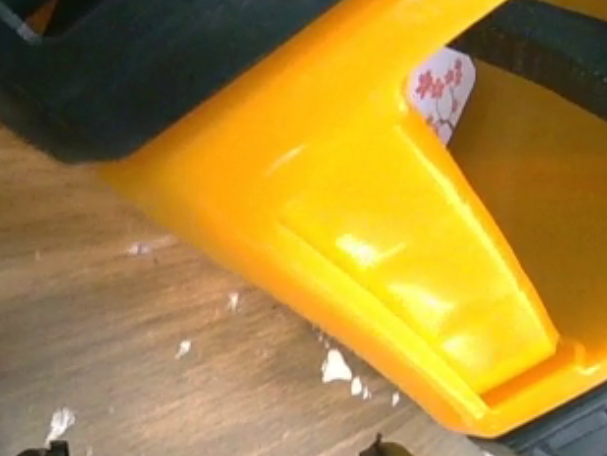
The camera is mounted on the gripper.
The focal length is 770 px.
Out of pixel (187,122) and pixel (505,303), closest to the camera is pixel (187,122).
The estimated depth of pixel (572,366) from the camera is 15 cm.
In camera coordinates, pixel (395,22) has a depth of 7 cm.
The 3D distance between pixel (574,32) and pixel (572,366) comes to 6 cm.
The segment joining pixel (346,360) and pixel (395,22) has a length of 12 cm.
